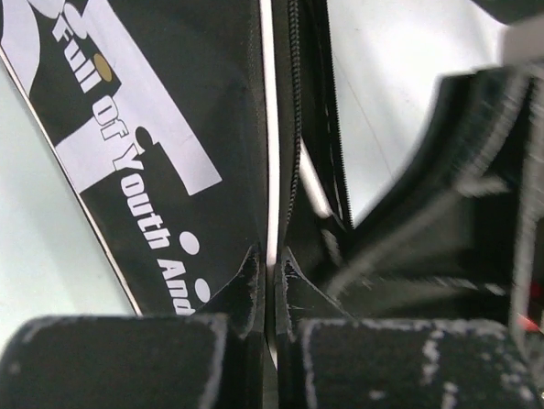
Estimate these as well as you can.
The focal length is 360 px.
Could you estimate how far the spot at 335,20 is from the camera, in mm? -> 278
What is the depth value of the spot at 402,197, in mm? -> 156
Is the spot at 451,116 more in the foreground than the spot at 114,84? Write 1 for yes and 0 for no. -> 1
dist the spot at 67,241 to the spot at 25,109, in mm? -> 93
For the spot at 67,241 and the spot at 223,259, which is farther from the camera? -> spot at 67,241
